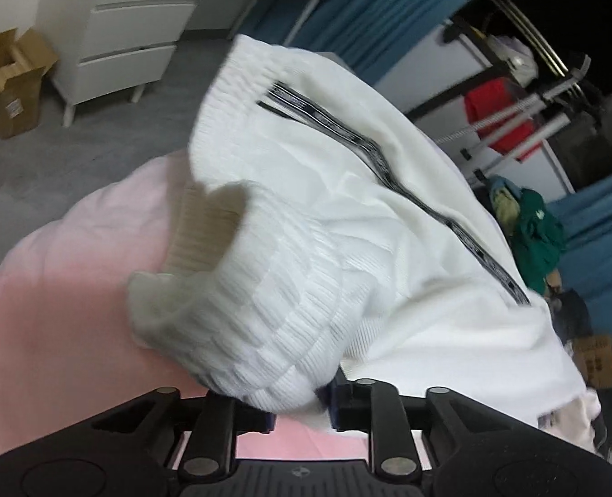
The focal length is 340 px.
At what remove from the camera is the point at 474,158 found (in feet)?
3.99

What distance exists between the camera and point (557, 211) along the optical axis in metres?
1.45

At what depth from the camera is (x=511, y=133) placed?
1139 mm

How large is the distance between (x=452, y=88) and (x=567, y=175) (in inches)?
45.40

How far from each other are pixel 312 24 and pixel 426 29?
0.60 m

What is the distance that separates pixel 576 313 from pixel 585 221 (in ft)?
1.62

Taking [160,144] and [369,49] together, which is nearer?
[160,144]

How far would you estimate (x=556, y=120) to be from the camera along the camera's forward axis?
2.835 ft

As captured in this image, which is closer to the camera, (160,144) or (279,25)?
(160,144)

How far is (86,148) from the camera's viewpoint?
910mm

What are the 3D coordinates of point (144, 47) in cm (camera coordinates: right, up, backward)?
(-51.2, 67.0, -87.3)

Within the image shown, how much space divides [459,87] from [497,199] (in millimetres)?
763

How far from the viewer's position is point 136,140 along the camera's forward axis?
1046mm

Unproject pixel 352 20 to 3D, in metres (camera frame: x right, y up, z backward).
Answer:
(0.242, 1.226, -1.504)

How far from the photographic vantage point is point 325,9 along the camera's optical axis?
4.880 feet

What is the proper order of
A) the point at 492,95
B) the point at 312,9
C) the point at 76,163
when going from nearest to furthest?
the point at 76,163, the point at 492,95, the point at 312,9

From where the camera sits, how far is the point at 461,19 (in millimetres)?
1317

